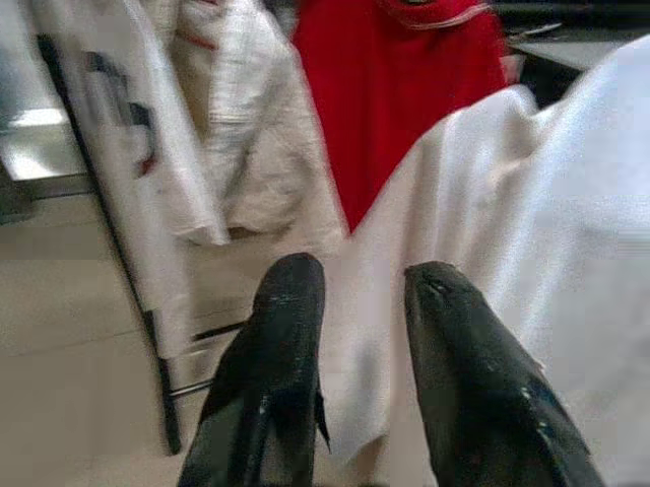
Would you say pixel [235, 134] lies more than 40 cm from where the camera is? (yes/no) Yes
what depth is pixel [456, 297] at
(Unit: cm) 7.7 cm
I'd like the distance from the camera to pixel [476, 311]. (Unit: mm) 73 mm
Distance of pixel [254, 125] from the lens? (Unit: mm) 562 mm
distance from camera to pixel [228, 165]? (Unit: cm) 58.4 cm
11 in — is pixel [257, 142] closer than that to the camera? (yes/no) No
